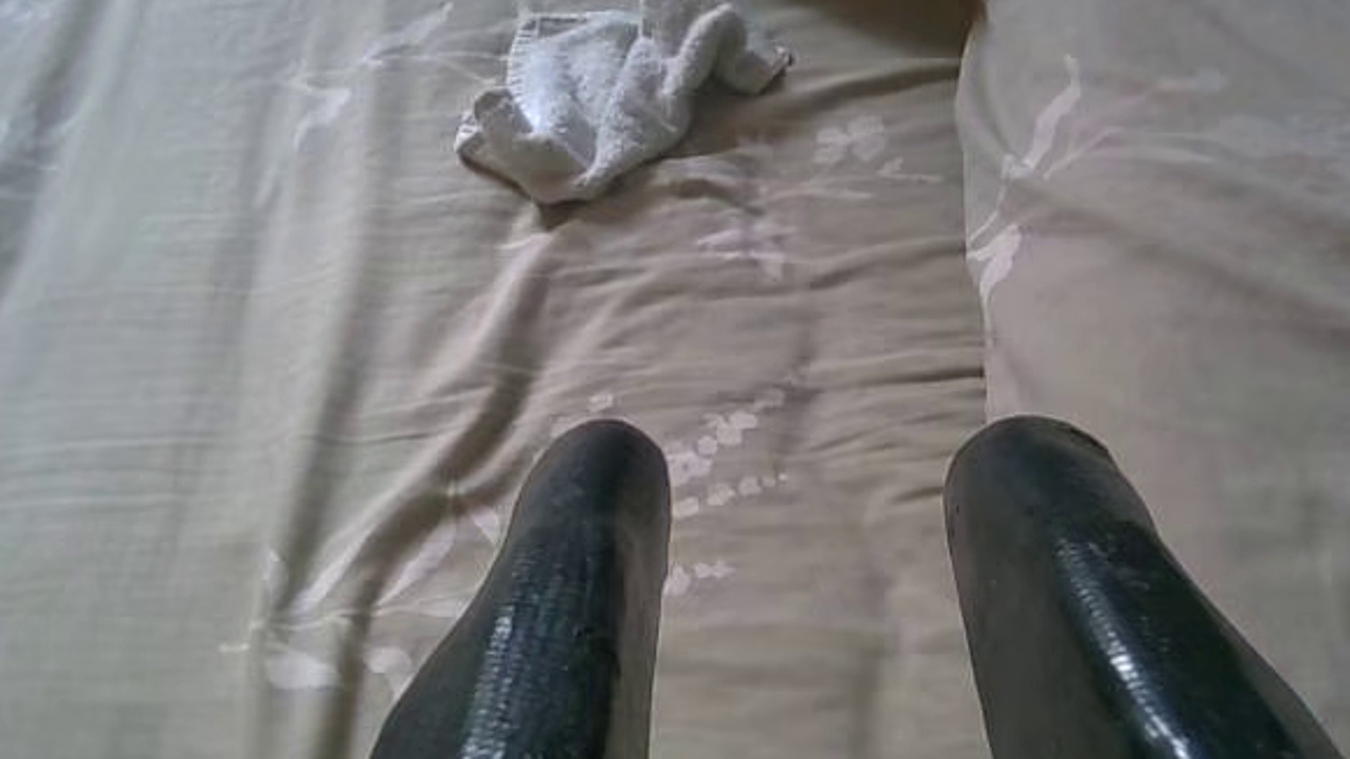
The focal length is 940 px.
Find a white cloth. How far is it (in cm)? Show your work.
Location: (592, 103)
Edges: (473, 163), (726, 2)
Span in the image = sqrt((726 - 473)**2 + (163 - 2)**2) = 300 px
True span ~ 17.9 cm
Distance from the camera = focal length * true span / span in the image = 940 * 17.9 / 300 = 56.1 cm
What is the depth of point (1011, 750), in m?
0.08
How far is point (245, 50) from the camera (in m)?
0.63
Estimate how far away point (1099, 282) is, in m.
0.34
